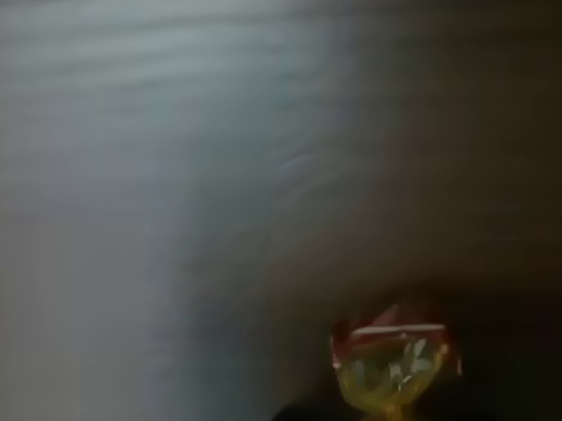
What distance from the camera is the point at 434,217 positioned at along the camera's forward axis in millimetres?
91

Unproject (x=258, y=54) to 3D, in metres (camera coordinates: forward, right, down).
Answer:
(0.091, -0.003, -0.021)

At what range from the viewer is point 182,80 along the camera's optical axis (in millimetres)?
94

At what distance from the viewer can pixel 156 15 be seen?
0.301 feet

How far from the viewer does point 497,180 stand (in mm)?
88

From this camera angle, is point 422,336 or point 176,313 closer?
point 422,336

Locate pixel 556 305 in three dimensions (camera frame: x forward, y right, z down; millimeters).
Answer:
(91, 39, 14)

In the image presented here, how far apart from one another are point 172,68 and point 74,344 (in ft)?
0.146

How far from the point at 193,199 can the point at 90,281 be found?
0.066 feet

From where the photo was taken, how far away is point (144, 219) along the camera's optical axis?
0.328ft

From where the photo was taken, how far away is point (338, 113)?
9.1 centimetres

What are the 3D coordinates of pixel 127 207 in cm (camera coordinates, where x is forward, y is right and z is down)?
(10.0, -2.1, 0.0)

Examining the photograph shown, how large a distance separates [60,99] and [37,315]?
0.108 ft

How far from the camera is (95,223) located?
0.333ft

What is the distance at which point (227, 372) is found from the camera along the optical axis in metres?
0.103

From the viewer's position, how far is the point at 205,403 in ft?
0.344
